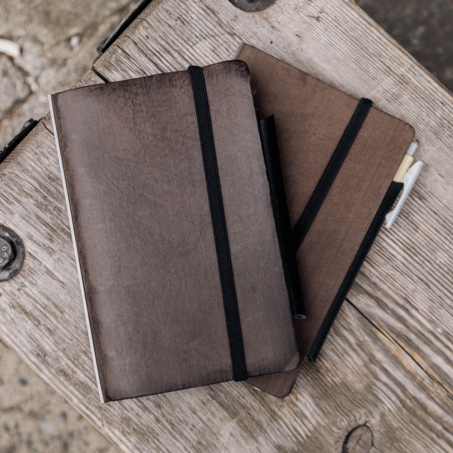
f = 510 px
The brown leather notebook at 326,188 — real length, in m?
The span of the brown leather notebook at 326,188 along its longest direction is 0.218 m.
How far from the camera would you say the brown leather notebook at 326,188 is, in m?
The brown leather notebook at 326,188 lies at roughly 0.357 m from the camera.
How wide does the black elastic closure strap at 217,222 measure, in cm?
The black elastic closure strap at 217,222 is approximately 0.8 cm in width.
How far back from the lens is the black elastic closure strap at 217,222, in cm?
Measured from the camera, the black elastic closure strap at 217,222 is 33.0 cm away.
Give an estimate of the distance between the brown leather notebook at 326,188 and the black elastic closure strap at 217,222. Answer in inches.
A string stretched from the brown leather notebook at 326,188 to the black elastic closure strap at 217,222 would measure 3.3 in.
